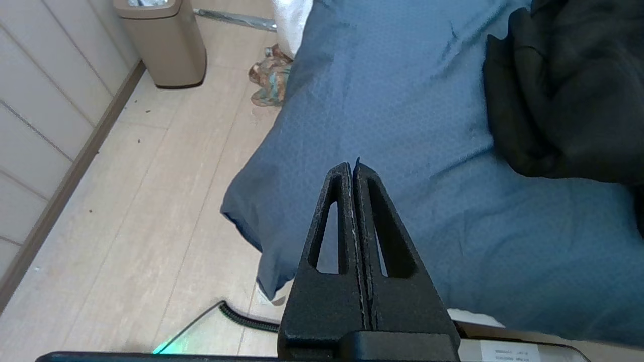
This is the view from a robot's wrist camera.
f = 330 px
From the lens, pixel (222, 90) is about 1.27 m away.
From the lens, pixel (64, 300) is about 0.87 m away.
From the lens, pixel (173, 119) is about 1.19 m away.
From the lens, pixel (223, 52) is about 1.38 m away.
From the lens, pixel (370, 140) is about 0.33 m away.
